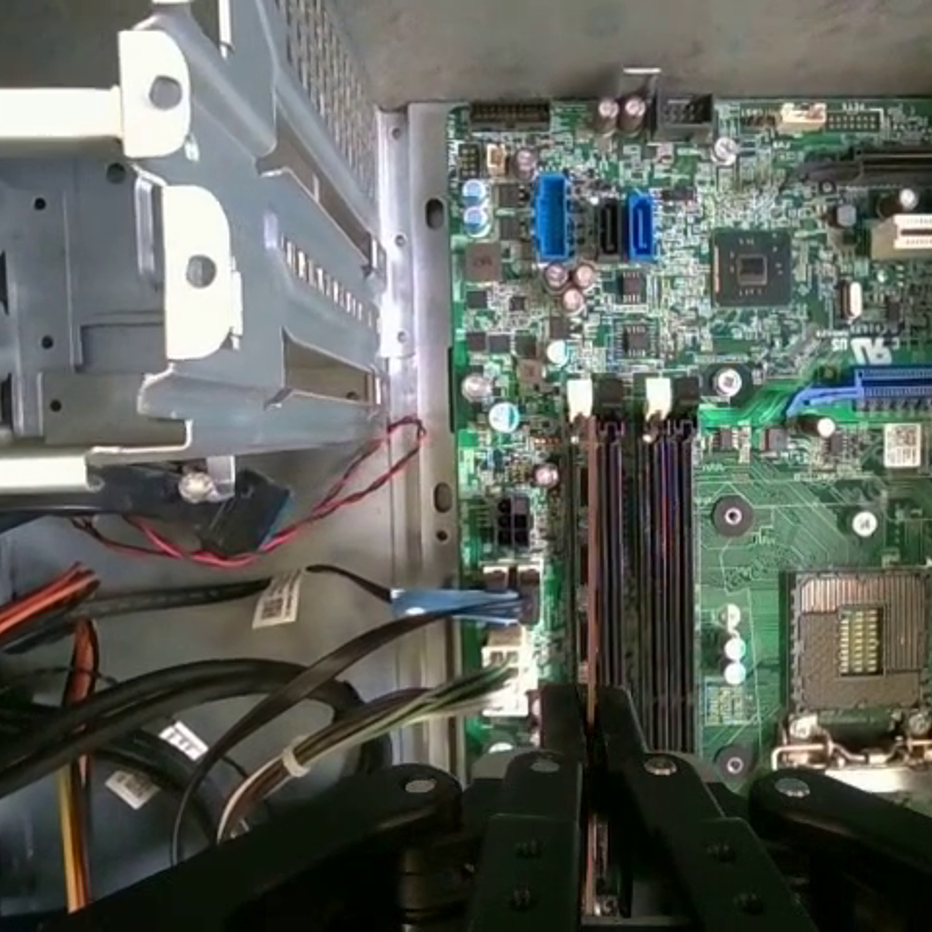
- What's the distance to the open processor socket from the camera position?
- 22.8 centimetres
